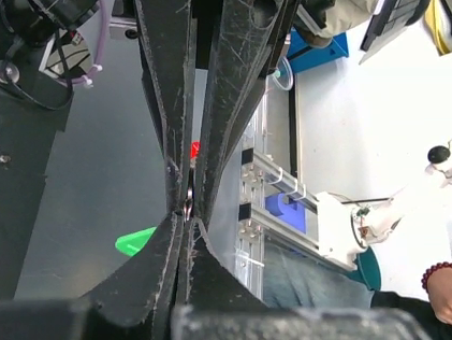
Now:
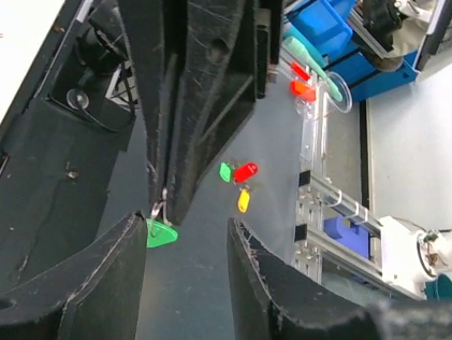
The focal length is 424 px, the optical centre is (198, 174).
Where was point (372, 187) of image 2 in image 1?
[299, 160]
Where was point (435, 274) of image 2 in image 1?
[365, 246]
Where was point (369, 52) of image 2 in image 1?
[303, 28]
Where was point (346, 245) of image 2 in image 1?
[286, 222]
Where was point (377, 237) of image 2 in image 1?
[313, 212]
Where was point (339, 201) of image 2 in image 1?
[280, 179]
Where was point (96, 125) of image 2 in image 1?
[29, 102]
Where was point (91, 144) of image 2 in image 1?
[24, 124]
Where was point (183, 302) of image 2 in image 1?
hidden
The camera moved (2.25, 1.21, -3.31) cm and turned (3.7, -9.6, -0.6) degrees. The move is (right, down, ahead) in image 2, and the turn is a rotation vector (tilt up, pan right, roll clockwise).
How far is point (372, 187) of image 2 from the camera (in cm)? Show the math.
Match in image 1: (299, 160)
Lens distortion: small
With the camera's turn undone = (299, 160) rotated by (-3.7, 9.6, 0.6) degrees = (378, 189)
Disparity in x = 378 - 372 = 6 px, too small to triangulate
Estimated depth ≈ 256.2 cm
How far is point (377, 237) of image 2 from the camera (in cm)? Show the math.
Match in image 1: (313, 212)
Lens distortion: small
With the camera's turn undone = (313, 212) rotated by (-3.7, 9.6, 0.6) degrees = (394, 245)
Disparity in x = 394 - 377 = 17 px
Pixels from centre = 394 - 198 = 196 px
Depth = (focal length · move right - pixels from centre · move ahead) / disparity = (424 · 2.25 - 196 · (-3.31)) / 17 = (954 - (-648.76)) / 17 = 1602.76 / 17 = 94.3 cm
